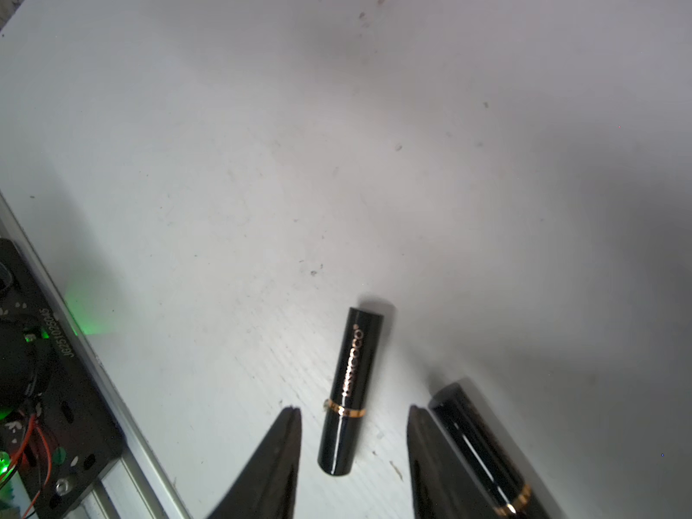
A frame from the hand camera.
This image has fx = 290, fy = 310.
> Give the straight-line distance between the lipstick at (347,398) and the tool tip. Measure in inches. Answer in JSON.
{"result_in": 2.3}
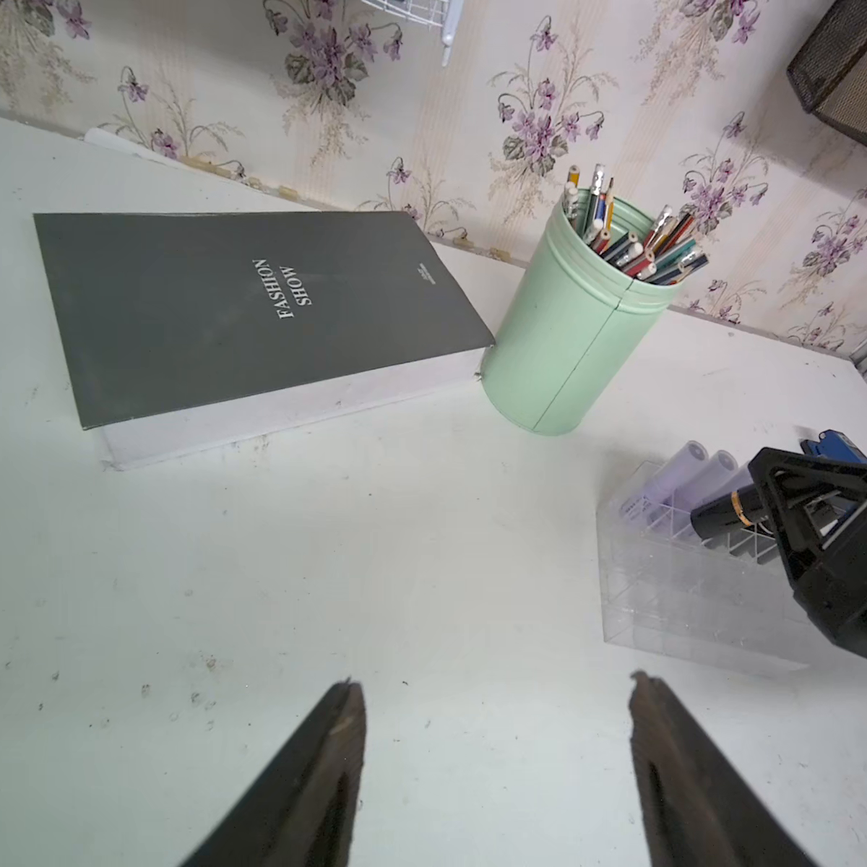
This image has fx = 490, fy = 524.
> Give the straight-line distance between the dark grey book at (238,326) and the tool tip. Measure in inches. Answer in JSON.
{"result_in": 11.9}
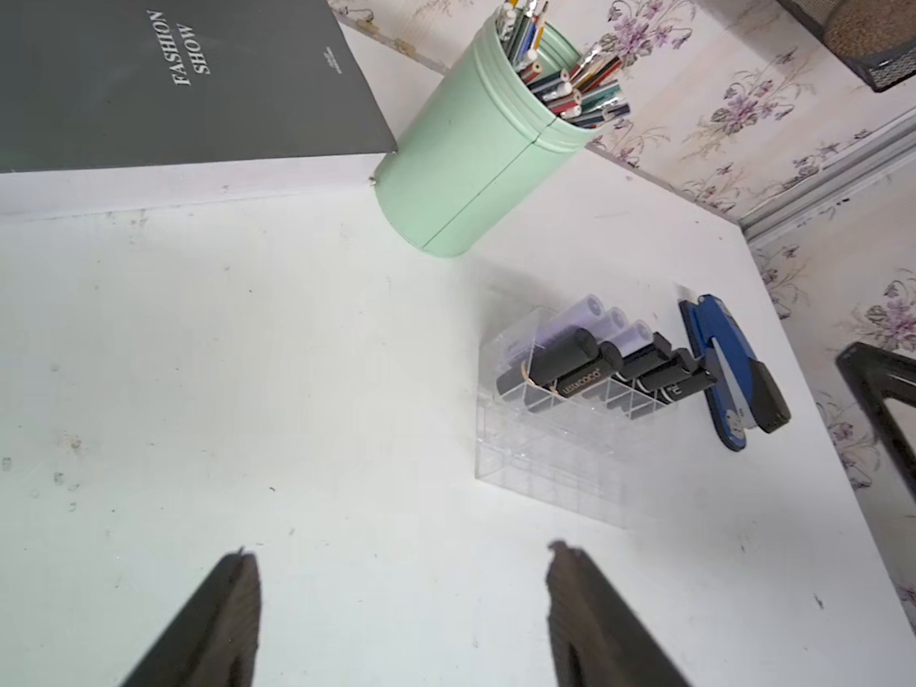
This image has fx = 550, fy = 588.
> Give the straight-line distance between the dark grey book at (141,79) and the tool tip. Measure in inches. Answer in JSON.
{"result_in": 12.8}
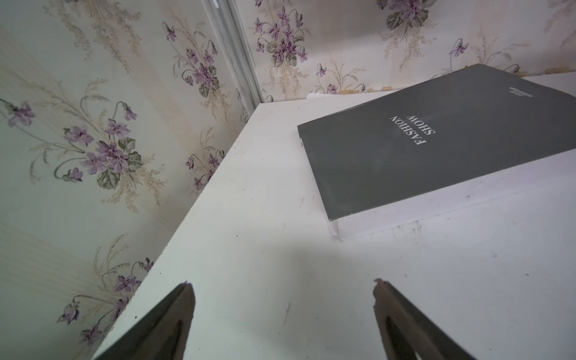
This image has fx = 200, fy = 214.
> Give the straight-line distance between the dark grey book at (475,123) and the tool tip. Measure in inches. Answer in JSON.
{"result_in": 10.2}
